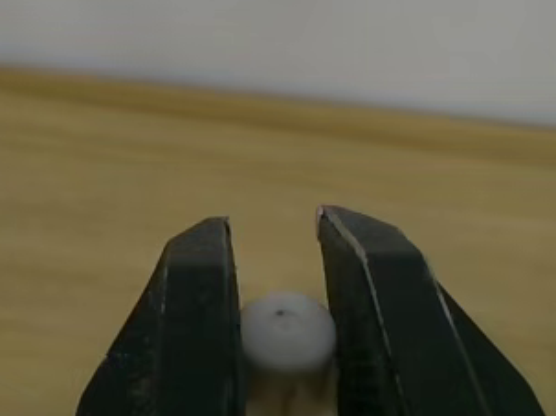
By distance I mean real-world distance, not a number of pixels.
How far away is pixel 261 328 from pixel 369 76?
145 millimetres

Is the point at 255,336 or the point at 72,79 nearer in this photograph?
the point at 255,336

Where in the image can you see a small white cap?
[285, 338]

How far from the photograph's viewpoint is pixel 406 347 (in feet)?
0.23

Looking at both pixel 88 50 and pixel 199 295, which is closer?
pixel 199 295

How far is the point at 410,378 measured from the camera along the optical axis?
67 millimetres

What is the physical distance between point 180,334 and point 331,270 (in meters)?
0.03

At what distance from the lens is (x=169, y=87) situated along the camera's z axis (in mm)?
225

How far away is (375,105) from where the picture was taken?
0.22 metres

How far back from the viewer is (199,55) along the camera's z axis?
21.6 cm

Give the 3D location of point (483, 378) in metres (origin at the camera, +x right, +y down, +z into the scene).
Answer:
(0.019, 0.016, 0.068)

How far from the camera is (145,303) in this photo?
2.97 inches

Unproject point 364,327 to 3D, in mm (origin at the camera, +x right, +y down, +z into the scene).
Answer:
(9, 12, 76)

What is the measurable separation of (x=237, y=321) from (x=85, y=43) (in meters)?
0.17

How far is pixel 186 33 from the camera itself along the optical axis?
210 millimetres

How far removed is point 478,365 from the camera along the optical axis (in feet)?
0.23
